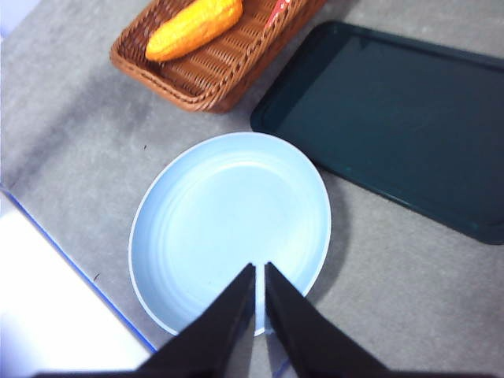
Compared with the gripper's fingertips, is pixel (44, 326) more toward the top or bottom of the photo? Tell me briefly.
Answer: Pixel (44, 326) is nearer the bottom of the photo than the gripper's fingertips.
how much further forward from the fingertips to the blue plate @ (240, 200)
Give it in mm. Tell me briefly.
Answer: Something like 223 mm.
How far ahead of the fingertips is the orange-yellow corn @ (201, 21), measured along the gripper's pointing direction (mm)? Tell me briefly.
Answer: Approx. 369 mm.
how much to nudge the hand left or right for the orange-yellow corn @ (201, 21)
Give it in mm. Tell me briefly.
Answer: Probably 68 mm left.
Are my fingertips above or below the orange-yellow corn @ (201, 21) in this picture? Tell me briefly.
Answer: The fingertips appear below the orange-yellow corn @ (201, 21) in the picture.
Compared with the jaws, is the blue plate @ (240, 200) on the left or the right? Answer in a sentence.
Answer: The answer is left.
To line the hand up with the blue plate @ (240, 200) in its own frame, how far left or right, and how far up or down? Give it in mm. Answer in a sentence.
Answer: Go 18 mm left and 68 mm down.
